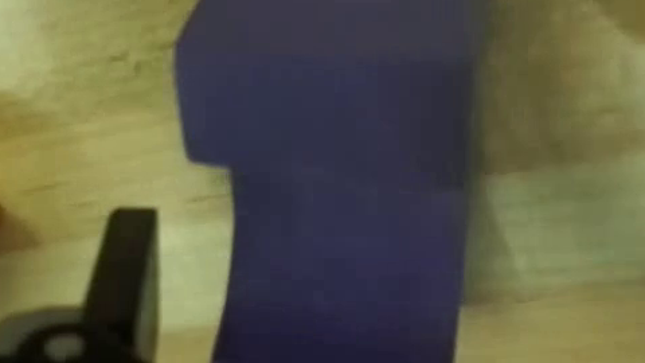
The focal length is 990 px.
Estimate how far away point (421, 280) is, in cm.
14.3
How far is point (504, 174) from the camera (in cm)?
17.1
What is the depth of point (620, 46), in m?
0.153
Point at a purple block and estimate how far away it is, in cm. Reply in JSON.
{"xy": [335, 346], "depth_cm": 14.6}
